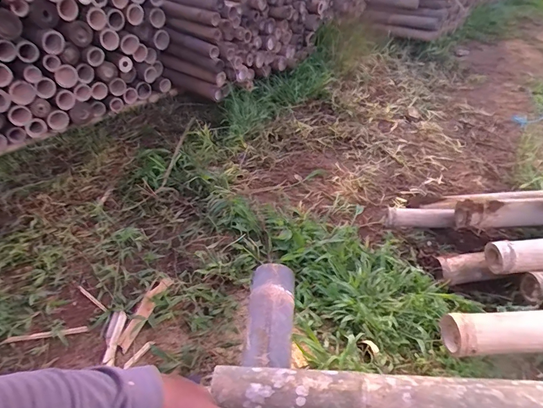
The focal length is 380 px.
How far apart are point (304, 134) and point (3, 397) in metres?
1.583

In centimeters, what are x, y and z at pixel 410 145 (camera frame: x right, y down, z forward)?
(65.7, -27.7, 178.5)

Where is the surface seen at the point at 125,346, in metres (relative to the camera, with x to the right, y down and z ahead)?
(-0.347, 0.339, 0.899)

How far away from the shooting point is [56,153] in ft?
4.714

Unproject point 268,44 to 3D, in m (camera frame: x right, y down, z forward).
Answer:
(-0.014, -0.883, 2.092)

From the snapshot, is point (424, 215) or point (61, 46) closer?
point (424, 215)

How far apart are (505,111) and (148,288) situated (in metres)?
2.268

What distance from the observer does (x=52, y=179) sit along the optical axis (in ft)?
4.277

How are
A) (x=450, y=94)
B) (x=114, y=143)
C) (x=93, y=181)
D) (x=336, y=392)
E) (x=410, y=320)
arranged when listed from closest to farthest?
1. (x=336, y=392)
2. (x=410, y=320)
3. (x=93, y=181)
4. (x=114, y=143)
5. (x=450, y=94)

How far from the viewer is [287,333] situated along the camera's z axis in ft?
2.560

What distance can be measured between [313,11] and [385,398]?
89.05 inches

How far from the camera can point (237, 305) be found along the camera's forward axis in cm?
100.7

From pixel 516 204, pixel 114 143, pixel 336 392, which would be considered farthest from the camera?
pixel 114 143

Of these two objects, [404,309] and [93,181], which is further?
[93,181]

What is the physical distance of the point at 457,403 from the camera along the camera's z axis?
0.617m

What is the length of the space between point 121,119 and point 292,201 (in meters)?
0.919

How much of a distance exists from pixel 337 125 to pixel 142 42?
99.2cm

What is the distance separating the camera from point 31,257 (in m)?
1.035

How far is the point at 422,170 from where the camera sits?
1.603 meters

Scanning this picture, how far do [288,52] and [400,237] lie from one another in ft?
4.805

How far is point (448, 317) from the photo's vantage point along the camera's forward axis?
0.755 metres

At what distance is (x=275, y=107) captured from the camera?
6.463ft
